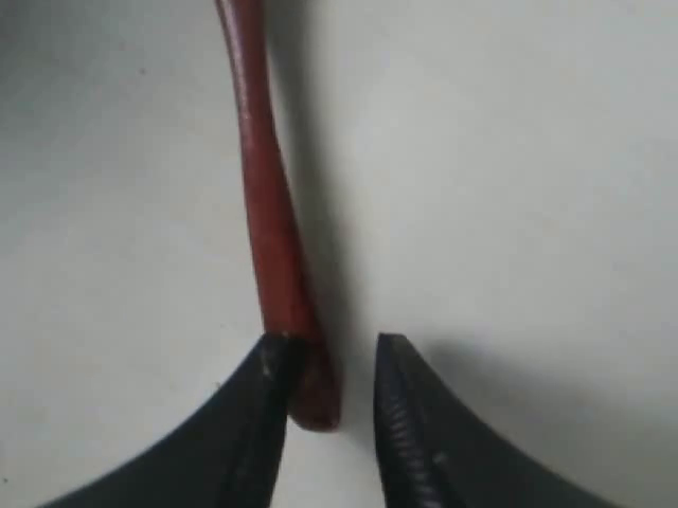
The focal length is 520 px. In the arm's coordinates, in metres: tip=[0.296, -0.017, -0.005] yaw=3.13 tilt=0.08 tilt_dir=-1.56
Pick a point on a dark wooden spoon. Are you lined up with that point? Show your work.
Dark wooden spoon: pixel (288, 311)
Spot straight below the gripper: (335, 348)
Error right in the picture ~ -0.011 m
Error up in the picture ~ 0.014 m
Picture right, in the arm's axes = (cos(yaw), sin(yaw)) = (cos(3.13), sin(3.13)) = (-1.000, 0.012)
Picture up, in the arm's axes = (-sin(yaw), cos(yaw)) = (-0.012, -1.000)
Move = error right * picture right + error up * picture up = -0.011 * (-1.000, 0.012) + 0.014 * (-0.012, -1.000) = (0.011, -0.014) m
Goal = tip + move = (0.296, -0.017) + (0.011, -0.014) = (0.307, -0.031) m
Length of the move = sqrt(0.011**2 + (-0.014)**2) = 0.018 m
Lined up (within 0.02 m)? 0.018 < 0.02, so yes
